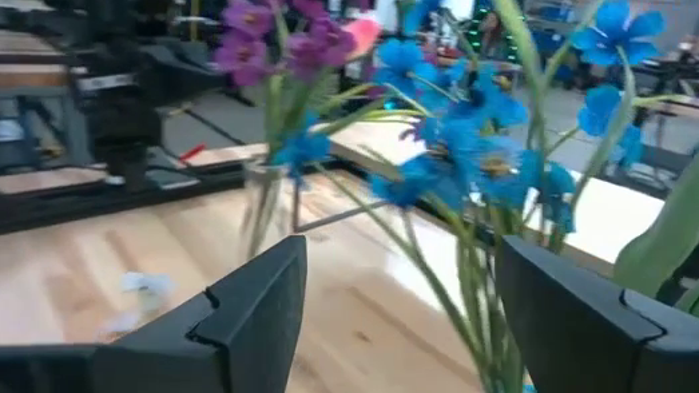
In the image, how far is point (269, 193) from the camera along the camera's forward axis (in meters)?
0.42

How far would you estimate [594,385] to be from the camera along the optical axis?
6.6cm

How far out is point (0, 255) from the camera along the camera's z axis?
0.48 meters

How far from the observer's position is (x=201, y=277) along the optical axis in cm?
48.5

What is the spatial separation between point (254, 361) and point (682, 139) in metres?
3.69

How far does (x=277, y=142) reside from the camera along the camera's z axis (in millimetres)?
399

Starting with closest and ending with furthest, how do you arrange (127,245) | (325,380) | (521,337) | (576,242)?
(521,337), (576,242), (325,380), (127,245)

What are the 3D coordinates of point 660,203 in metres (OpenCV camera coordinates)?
(0.321, 0.008, 0.428)

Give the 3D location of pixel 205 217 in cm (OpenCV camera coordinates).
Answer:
(-19.8, 2.8, 60.8)

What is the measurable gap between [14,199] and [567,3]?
223.65 inches

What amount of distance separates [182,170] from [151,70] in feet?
0.85

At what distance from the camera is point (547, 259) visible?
8.5 centimetres

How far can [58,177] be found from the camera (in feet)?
2.06

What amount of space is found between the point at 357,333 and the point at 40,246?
374 millimetres

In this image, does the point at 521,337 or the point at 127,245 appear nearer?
the point at 521,337

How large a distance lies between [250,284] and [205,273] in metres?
0.44

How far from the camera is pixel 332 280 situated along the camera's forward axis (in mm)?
506

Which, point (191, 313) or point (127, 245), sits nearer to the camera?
point (191, 313)

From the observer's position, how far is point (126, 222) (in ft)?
1.87

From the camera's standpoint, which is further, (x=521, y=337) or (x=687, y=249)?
(x=687, y=249)

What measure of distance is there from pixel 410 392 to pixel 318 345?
94 millimetres

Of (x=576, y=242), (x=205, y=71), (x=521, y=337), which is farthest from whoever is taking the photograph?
(x=205, y=71)

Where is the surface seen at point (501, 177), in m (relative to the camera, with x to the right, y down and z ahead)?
(0.058, -0.007, 0.161)
